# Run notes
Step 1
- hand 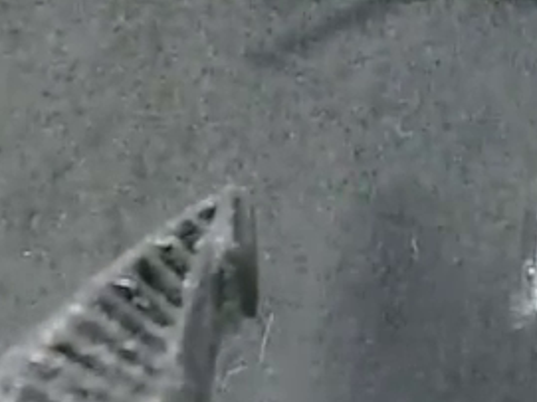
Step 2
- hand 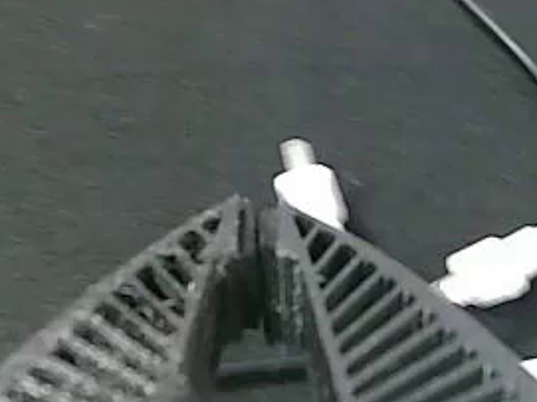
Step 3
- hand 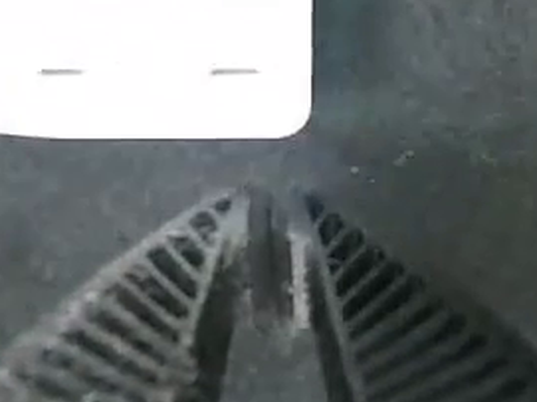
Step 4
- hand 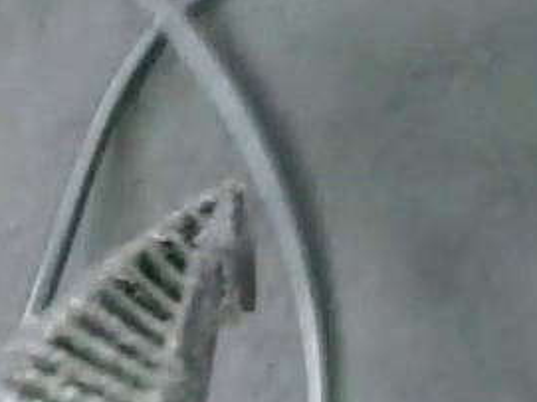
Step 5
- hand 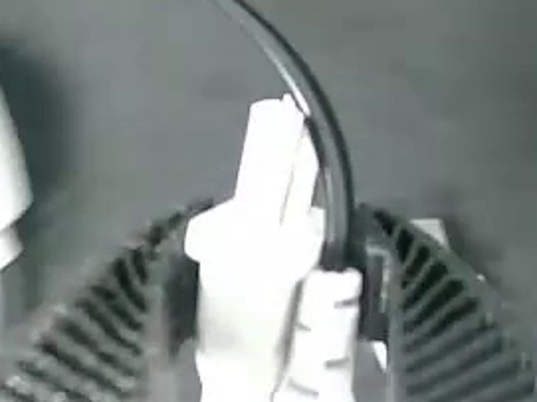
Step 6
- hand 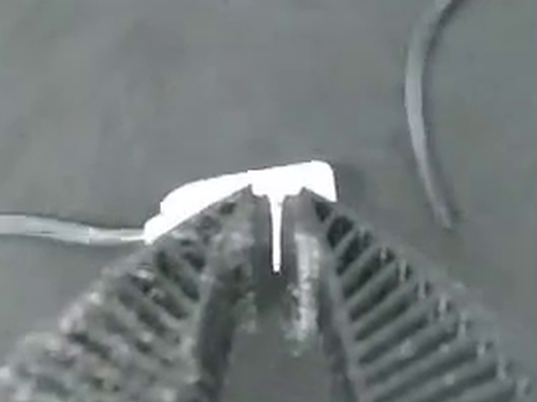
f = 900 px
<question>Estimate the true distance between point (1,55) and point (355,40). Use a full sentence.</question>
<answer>A straight line from point (1,55) to point (355,40) would be 0.115 metres long.</answer>
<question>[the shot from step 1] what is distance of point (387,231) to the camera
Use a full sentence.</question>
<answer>Point (387,231) sits 0.173 metres from the camera.</answer>
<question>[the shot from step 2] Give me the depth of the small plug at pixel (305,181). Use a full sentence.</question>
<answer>The small plug at pixel (305,181) appears at a camera distance of 0.259 metres.</answer>
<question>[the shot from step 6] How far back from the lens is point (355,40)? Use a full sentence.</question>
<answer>The distance between the lens and point (355,40) is 0.288 metres.</answer>
